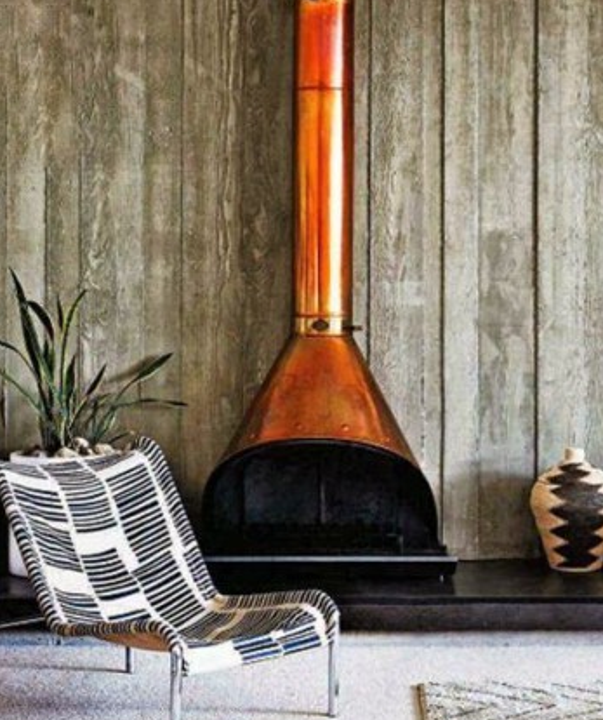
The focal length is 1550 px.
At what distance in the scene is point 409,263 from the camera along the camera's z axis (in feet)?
17.8

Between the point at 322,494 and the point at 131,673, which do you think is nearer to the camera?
the point at 131,673

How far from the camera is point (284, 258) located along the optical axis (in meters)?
5.42

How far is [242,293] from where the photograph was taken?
17.8ft

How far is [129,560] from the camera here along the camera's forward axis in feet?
13.7

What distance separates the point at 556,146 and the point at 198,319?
4.54ft

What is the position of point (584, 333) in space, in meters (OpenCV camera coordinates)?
(0.99, -0.09, 5.41)

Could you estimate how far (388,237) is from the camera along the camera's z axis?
5415 millimetres

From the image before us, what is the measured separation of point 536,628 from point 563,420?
88 centimetres

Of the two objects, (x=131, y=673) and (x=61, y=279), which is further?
(x=61, y=279)

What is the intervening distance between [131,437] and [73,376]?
288 millimetres

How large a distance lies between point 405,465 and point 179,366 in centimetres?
93

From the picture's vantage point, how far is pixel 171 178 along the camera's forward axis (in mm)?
5438

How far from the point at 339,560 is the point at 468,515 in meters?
0.66

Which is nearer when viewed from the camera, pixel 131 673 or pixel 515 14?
pixel 131 673

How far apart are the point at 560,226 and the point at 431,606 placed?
1467 mm

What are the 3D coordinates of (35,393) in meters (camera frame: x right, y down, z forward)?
(-0.93, 0.12, 5.48)

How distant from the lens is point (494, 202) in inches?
213

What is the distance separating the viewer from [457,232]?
5414 mm

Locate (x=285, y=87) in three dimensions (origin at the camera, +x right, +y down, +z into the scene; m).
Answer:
(-0.05, -0.95, 5.43)

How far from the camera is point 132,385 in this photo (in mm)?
5437
